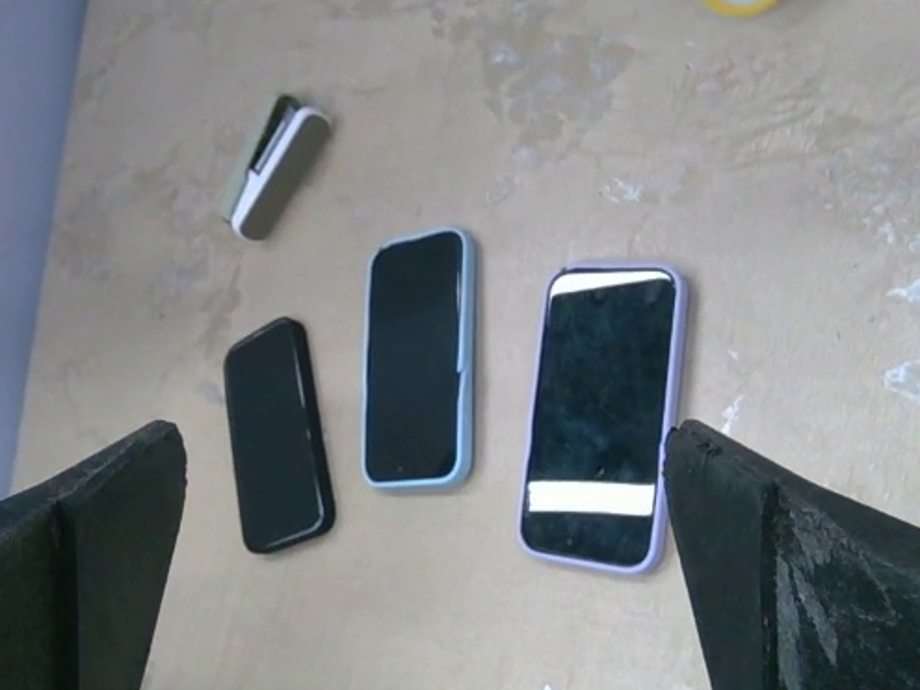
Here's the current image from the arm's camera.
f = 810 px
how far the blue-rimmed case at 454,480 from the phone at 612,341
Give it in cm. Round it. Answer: 12 centimetres.
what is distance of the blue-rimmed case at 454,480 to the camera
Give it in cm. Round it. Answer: 45 centimetres.
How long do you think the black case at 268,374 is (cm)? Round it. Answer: 15 centimetres.
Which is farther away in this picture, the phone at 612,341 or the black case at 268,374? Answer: The black case.
